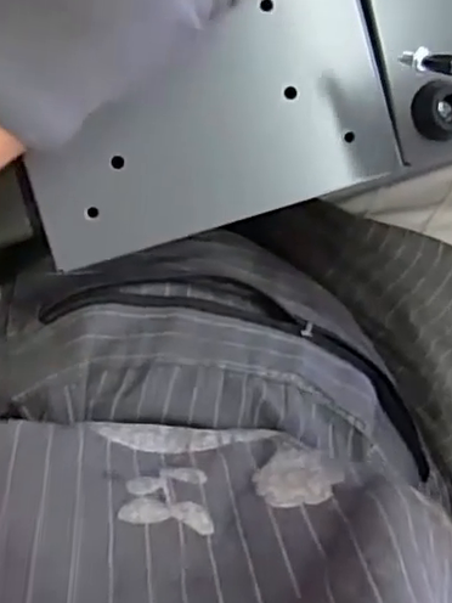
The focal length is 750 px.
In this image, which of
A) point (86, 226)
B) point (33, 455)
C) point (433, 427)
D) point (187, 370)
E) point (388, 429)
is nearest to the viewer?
point (33, 455)

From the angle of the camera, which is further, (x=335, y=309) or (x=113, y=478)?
(x=335, y=309)

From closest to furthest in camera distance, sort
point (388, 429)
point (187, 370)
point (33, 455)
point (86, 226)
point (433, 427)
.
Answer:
point (33, 455), point (86, 226), point (187, 370), point (388, 429), point (433, 427)

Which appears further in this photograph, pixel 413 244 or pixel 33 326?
pixel 413 244

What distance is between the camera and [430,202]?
0.497 m

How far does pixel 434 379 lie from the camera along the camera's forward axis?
472 millimetres

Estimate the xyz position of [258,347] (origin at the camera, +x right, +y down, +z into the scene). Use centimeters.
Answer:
(1.6, 2.0, 36.7)

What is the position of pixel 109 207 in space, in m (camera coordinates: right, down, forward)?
(-0.047, -0.038, 0.302)

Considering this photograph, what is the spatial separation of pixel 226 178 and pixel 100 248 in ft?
0.193

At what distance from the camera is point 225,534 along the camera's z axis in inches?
10.43

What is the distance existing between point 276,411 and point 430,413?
14.4cm

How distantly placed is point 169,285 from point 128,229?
0.272 feet

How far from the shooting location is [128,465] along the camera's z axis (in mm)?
284

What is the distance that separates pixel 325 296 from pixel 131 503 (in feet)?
0.664

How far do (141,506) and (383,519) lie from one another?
0.079m

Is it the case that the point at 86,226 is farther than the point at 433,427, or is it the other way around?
the point at 433,427

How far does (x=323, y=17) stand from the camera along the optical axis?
294 mm

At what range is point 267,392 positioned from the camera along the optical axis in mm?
356

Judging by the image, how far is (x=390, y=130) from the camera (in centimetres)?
30.8

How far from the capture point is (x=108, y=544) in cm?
24.4

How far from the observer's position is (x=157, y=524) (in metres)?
0.257

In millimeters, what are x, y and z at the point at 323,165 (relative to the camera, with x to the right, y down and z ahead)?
(41, -57, 309)

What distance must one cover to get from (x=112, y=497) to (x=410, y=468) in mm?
184
